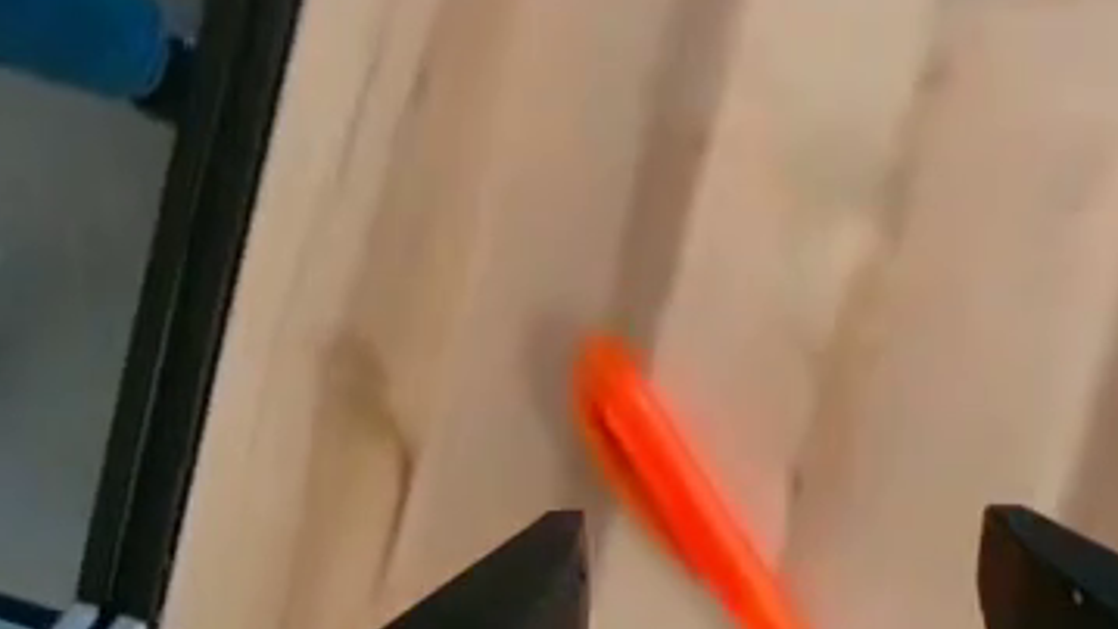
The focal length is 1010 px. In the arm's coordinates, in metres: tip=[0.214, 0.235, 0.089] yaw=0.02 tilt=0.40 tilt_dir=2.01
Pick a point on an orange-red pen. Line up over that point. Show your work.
Orange-red pen: pixel (748, 590)
Going straight down, the gripper lands at: (838, 472)
Error right in the picture ≈ -0.017 m
Error up in the picture ≈ -0.024 m
Picture right, in the arm's axes = (cos(yaw), sin(yaw)) = (cos(0.02), sin(0.02)) = (1.000, 0.020)
Picture up, in the arm's axes = (-sin(yaw), cos(yaw)) = (-0.020, 1.000)
Move = error right × picture right + error up × picture up = -0.017 × (1.000, 0.020) + (-0.024) × (-0.020, 1.000) = (-0.017, -0.024) m
Target = tip + move = (0.214, 0.235) + (-0.017, -0.024) = (0.197, 0.211) m
Distance to move = √((-0.017)² + (-0.024)²) = 0.029 m
Already lined up (within 0.02 m)? 0.029 ≥ 0.02, so no
